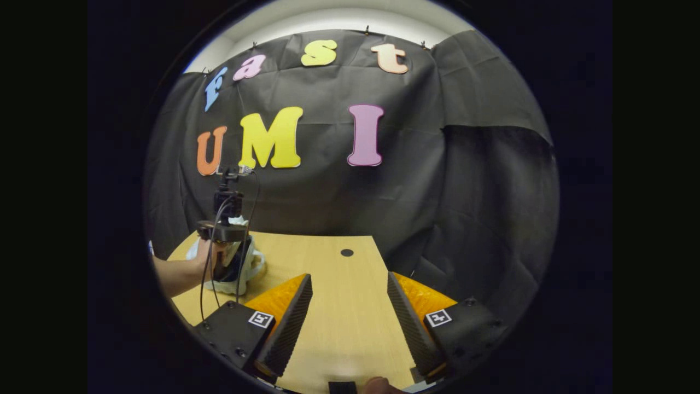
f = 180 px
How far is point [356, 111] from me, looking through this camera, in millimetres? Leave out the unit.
698

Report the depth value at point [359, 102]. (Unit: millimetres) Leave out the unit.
706

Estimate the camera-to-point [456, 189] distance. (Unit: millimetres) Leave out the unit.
831

